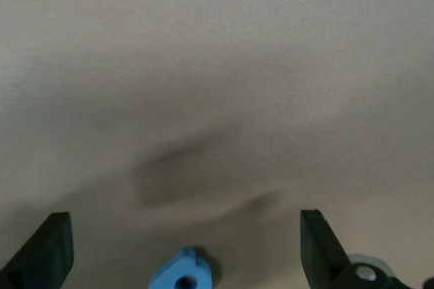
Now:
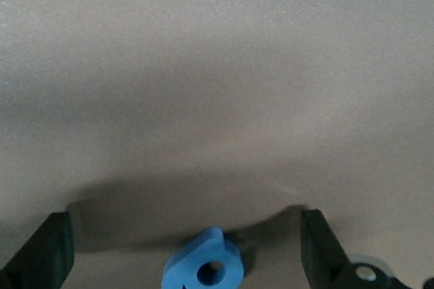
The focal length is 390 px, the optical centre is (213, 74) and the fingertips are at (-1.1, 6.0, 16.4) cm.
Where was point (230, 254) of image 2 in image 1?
[201, 269]
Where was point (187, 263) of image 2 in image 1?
[166, 278]
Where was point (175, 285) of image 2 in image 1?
out of view
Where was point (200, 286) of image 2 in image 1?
out of view
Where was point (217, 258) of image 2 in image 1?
[190, 273]
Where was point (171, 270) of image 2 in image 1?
[153, 283]
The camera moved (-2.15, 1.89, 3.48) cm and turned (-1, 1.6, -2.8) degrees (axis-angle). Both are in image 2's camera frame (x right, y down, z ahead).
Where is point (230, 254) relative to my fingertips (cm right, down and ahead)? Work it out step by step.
Same point in image 1: (201, 269)
Lens distortion: small
Without the rotation = (201, 269) rotated by (1, -1.6, 2.8) degrees = (181, 260)
Parallax in x = 181 − 230 = -49 px
Pixels from centre = 181 − 213 = -32 px
Depth = (focal length × move right − pixels from centre × move ahead) / parallax = (390 × (-2.15) − (-32) × 3.48) / (-49) = (-838.5 − (-111.36)) / (-49) = -727.14 / (-49) = 14.8 cm
Right of the camera = (x − centre x) × depth / focal length = (230 − 213) × 14.8 / 390 = 0.6 cm
Down from the camera = (y − centre y) × depth / focal length = (254 − 74) × 14.8 / 390 = 6.8 cm
Offset = (right, down, depth) − fingertips = (0.6, 6.8, 14.8) − (-1.1, 6.0, 16.4) = (1.7, 0.8, -1.6) cm
Between the fingers? yes
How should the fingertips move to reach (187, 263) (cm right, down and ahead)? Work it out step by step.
Same point in image 1: (166, 278)
Lens distortion: small
Without the rotation = (166, 278) rotated by (1, -1.6, 2.8) degrees = (146, 267)
Parallax in x = 146 − 187 = -41 px
Pixels from centre = 146 − 213 = -67 px
Depth = (focal length × move right − pixels from centre × move ahead) / parallax = (390 × (-2.15) − (-67) × 3.48) / (-41) = (-838.5 − (-233.16)) / (-41) = -605.34 / (-41) = 14.8 cm
Right of the camera = (x − centre x) × depth / focal length = (187 − 213) × 14.8 / 390 = -1.0 cm
Down from the camera = (y − centre y) × depth / focal length = (263 − 74) × 14.8 / 390 = 7.2 cm
Offset = (right, down, depth) − fingertips = (-1.0, 7.2, 14.8) − (-1.1, 6.0, 16.4) = (0.1, 1.2, -1.6) cm
Between the fingers? maybe
